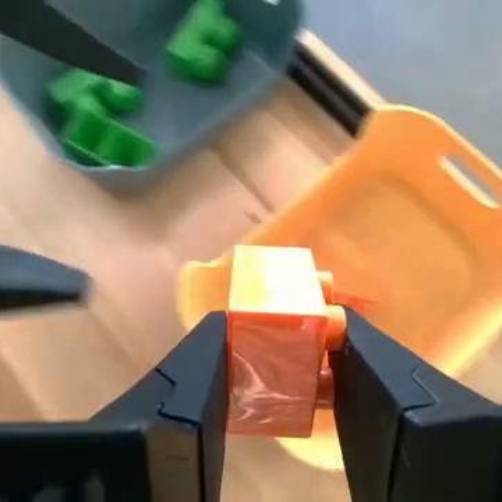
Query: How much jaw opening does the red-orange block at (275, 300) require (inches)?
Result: 0.7 in
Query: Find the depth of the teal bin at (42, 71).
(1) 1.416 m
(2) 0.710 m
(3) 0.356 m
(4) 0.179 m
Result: (3)
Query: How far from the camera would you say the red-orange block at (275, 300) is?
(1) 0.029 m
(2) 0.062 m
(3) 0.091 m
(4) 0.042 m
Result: (3)
